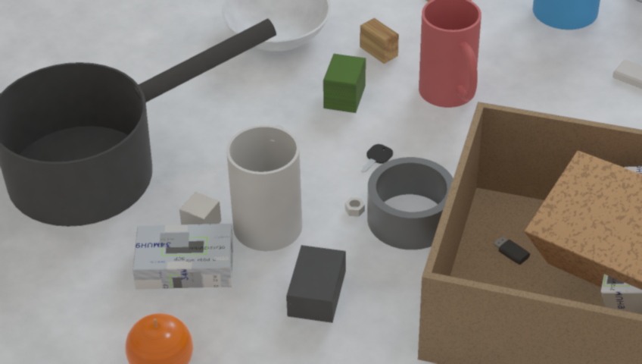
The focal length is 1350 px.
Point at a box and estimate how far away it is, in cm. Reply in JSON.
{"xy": [316, 283], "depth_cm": 136.1}
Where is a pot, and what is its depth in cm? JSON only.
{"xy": [89, 127], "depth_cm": 158.6}
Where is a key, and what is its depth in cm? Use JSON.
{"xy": [377, 155], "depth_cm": 154.2}
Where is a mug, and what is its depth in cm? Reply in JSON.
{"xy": [449, 51], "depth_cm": 154.9}
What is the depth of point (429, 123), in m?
1.58
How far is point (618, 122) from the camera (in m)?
1.58
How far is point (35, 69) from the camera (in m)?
1.67
